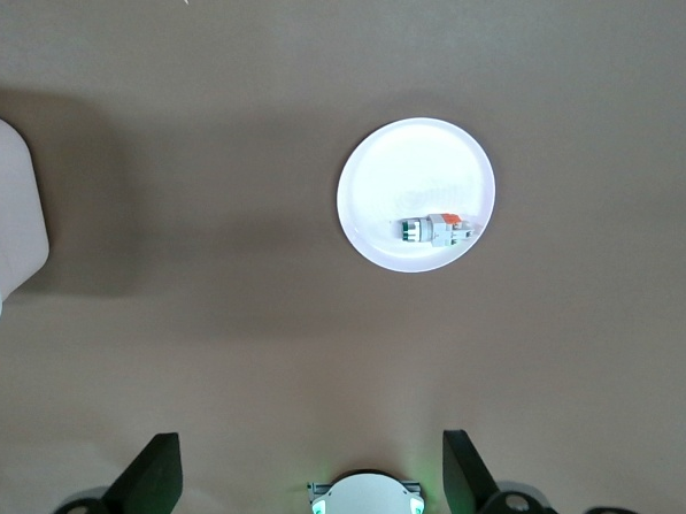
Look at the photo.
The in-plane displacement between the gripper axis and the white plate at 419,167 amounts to eleven centimetres right and fifteen centimetres up.
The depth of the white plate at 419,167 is fifty-two centimetres.
